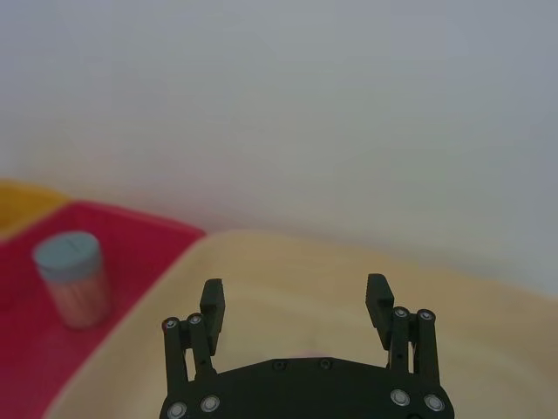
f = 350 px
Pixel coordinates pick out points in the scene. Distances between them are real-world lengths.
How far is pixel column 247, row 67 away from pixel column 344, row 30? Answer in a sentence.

It comes to 10.0 centimeters.

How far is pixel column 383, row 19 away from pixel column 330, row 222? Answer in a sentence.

It comes to 20.8 centimeters.

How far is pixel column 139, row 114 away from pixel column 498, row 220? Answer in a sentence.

It comes to 40.8 centimeters.

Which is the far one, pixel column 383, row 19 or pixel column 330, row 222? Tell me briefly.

Probably pixel column 330, row 222.

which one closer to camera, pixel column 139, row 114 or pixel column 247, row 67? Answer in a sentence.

It's pixel column 247, row 67.

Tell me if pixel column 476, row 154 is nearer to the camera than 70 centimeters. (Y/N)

Y

